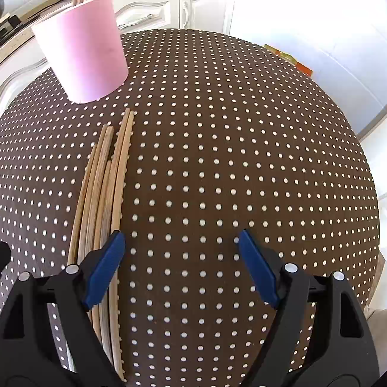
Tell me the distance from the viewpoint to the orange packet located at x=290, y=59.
64.1 centimetres
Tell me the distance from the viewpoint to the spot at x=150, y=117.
16.7 centimetres
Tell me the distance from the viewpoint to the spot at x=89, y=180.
13.8 centimetres
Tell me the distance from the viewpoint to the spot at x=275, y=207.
14.7 centimetres
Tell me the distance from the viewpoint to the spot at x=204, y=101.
17.7 centimetres
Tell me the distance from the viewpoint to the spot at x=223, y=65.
20.1 centimetres
